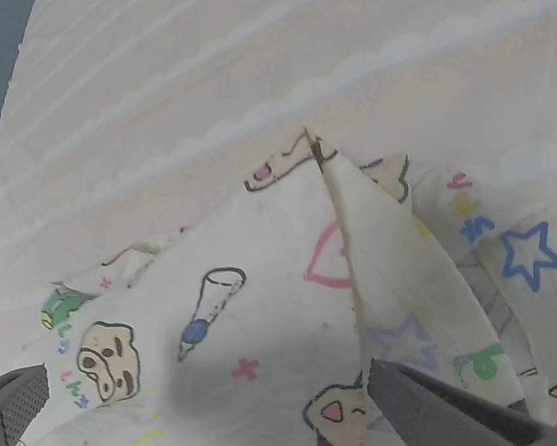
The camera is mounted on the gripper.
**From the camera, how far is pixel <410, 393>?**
0.08 m.

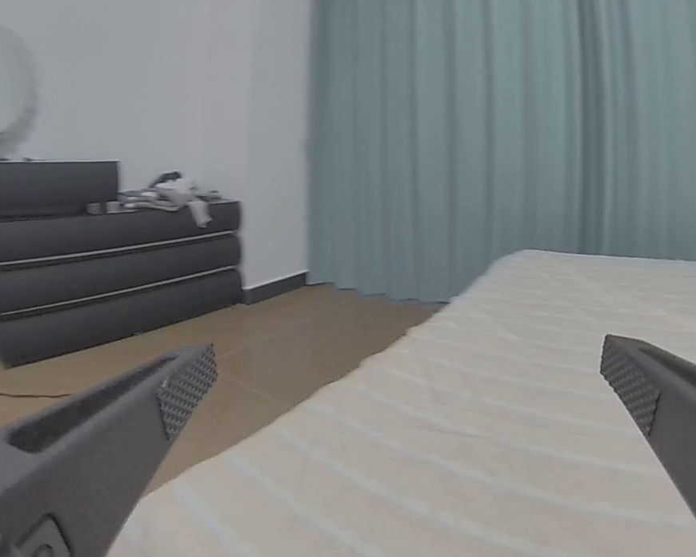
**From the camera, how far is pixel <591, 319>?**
0.84 m.

